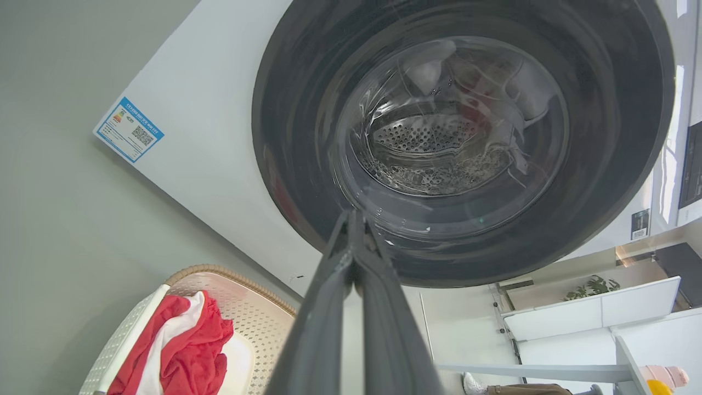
Q: Can you tell if the basket at pixel (x=258, y=324) is more than 1000mm away from the camera?
A: no
Q: What distance is point (x=598, y=175) from the camera at in millimetres?
A: 321mm
Q: Compare the depth of point (x=197, y=250) and point (x=579, y=57). Which is farther?
A: point (x=197, y=250)
